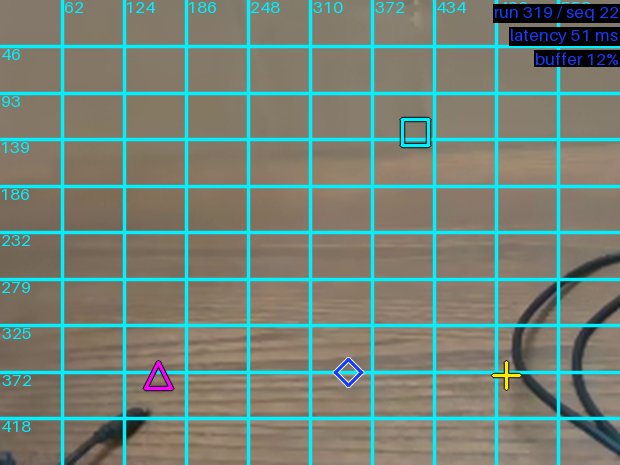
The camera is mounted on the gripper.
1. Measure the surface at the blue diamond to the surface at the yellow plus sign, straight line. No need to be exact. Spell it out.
Eight centimetres.
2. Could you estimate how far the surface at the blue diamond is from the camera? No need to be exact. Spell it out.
Forty-one centimetres.
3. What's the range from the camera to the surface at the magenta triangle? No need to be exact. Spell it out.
Forty-five centimetres.
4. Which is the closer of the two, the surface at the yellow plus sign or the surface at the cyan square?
The surface at the yellow plus sign.
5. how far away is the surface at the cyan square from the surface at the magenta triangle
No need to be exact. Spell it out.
Thirty-one centimetres.
